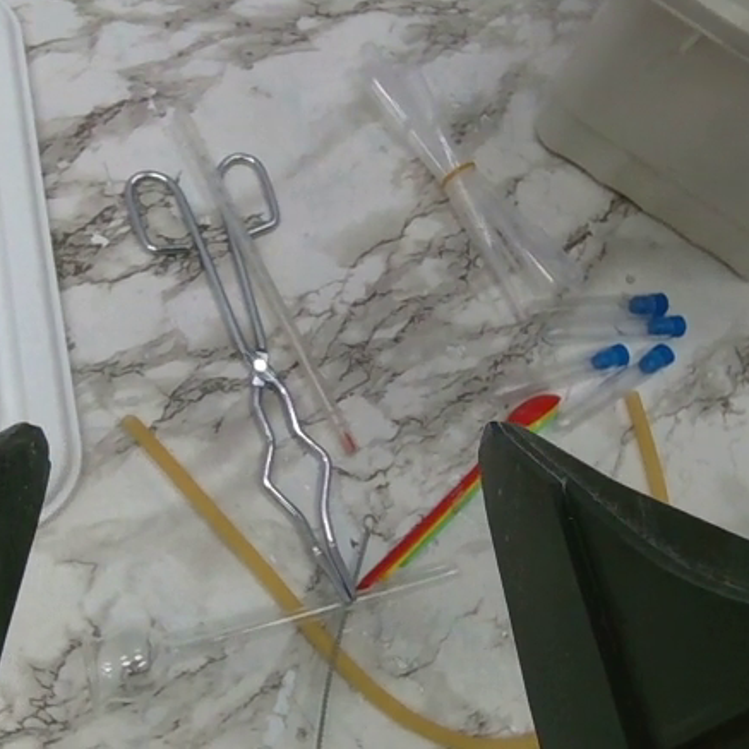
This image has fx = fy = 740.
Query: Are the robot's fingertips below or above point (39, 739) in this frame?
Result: In the frame, the robot's fingertips are above point (39, 739).
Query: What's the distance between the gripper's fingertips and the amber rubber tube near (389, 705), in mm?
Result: Measured from the fingertips, the amber rubber tube near (389, 705) is 234 mm away.
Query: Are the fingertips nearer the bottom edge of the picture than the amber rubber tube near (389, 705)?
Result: No.
